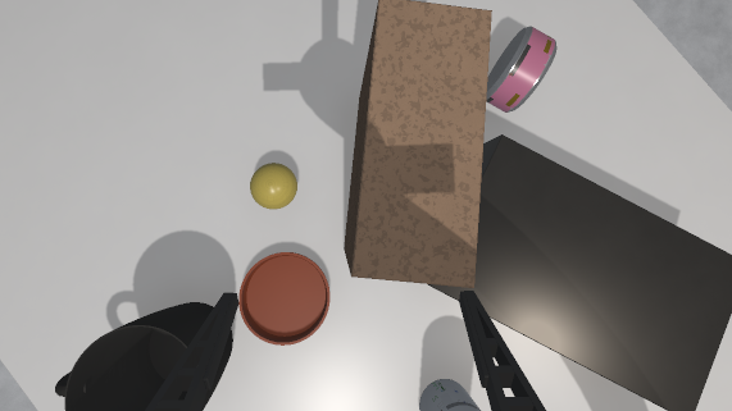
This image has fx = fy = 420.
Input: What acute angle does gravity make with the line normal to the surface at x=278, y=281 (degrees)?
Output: 0
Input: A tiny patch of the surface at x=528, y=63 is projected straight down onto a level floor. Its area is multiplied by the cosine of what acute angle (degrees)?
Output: 14
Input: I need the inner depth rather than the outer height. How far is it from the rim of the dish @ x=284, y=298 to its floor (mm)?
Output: 14
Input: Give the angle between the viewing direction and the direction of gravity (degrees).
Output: 4
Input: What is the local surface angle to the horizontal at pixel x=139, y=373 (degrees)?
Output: 85
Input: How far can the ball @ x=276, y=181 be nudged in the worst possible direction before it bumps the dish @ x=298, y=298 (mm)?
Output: 44
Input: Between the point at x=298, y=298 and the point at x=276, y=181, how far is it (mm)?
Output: 127
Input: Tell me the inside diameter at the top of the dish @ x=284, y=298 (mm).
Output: 85
